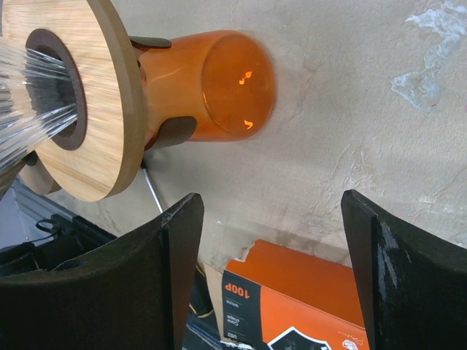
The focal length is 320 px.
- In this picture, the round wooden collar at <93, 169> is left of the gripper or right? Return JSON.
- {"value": "left"}
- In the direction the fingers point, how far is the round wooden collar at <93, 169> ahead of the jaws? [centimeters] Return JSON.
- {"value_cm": 3.3}
